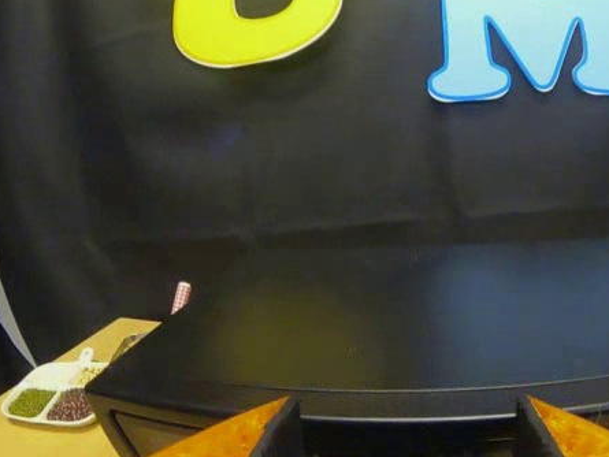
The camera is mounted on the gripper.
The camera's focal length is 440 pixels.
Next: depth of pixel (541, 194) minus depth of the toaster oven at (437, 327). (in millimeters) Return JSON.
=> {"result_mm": 328}
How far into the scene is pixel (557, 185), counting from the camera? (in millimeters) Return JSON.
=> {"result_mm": 515}
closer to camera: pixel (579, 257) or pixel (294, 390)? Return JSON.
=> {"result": "pixel (294, 390)"}
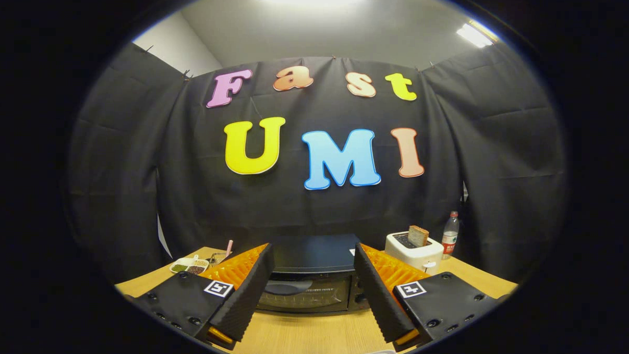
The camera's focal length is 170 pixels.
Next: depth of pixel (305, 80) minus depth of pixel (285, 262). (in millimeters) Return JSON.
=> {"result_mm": 520}
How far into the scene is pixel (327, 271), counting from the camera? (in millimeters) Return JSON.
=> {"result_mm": 257}
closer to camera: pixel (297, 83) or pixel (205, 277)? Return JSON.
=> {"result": "pixel (205, 277)"}
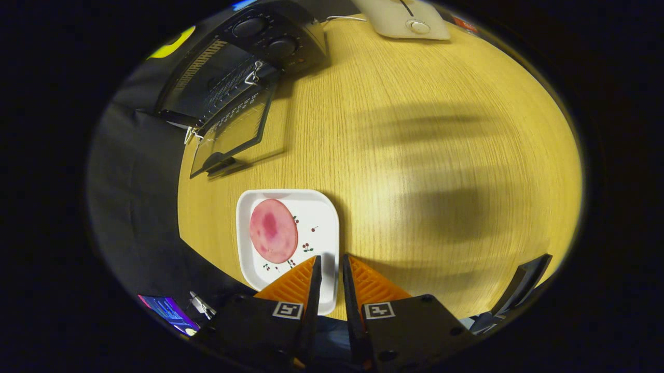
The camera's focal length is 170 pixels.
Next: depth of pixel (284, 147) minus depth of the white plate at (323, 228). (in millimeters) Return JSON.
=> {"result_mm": 38}
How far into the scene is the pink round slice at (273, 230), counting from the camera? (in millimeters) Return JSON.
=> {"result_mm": 168}
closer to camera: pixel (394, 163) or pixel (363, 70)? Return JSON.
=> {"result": "pixel (394, 163)"}
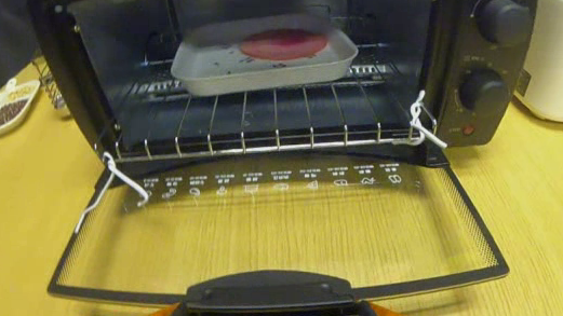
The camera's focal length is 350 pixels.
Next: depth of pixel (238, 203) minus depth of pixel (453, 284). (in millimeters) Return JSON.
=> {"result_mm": 105}
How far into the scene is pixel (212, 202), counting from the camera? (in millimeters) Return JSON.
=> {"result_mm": 257}
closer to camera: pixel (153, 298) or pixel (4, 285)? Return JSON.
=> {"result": "pixel (153, 298)"}
